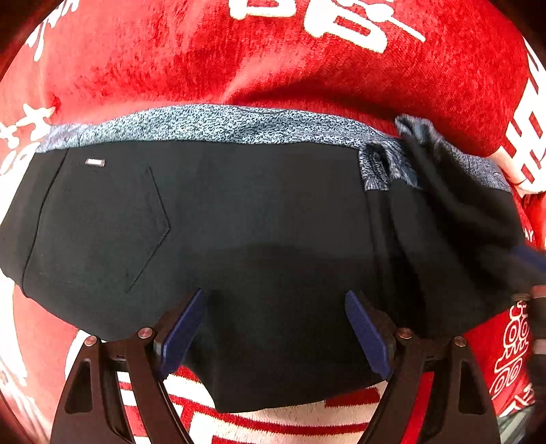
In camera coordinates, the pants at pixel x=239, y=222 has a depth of 13cm.
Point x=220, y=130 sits 15cm from the camera.
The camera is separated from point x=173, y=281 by 12cm.
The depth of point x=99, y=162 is 15cm.
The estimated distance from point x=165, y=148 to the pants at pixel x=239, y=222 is 10cm.
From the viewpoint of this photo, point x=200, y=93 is 17cm away.
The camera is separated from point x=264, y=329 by 11cm.
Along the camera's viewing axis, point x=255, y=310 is 11cm out.
